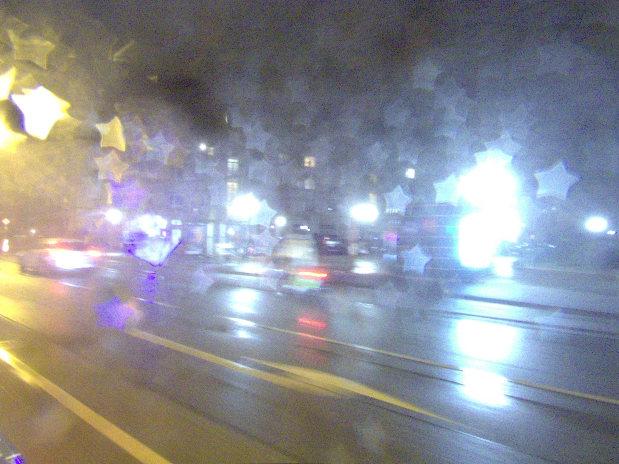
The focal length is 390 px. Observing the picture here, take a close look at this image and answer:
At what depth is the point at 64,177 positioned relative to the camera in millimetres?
49991

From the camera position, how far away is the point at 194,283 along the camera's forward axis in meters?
15.9

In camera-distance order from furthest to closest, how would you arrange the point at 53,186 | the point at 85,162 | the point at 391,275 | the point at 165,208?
the point at 53,186, the point at 85,162, the point at 165,208, the point at 391,275

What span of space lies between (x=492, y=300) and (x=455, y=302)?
50.2 inches

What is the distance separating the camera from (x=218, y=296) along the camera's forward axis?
11543 millimetres

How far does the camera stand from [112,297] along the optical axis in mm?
10521

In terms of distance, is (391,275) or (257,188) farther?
(257,188)

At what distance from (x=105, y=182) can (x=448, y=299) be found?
4926 cm

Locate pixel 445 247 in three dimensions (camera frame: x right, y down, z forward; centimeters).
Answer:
(472, 52, 1379)

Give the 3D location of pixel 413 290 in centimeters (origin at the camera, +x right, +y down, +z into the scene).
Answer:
(335, 185, 1271)

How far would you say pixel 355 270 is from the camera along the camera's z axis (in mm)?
19076

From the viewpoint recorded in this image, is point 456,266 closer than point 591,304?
No

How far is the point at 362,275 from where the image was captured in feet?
54.6

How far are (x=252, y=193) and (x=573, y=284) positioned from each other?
39.8 meters

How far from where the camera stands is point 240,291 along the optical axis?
13.1 meters

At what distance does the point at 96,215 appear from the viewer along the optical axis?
47972mm

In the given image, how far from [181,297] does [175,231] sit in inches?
1393

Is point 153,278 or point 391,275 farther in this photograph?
point 153,278

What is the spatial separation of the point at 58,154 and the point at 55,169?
3402mm

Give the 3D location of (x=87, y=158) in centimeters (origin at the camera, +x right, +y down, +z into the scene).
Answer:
(-2830, -916, 4765)

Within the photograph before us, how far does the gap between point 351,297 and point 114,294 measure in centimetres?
702

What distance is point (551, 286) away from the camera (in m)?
12.2

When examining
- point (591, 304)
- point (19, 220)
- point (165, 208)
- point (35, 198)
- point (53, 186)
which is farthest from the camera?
point (19, 220)
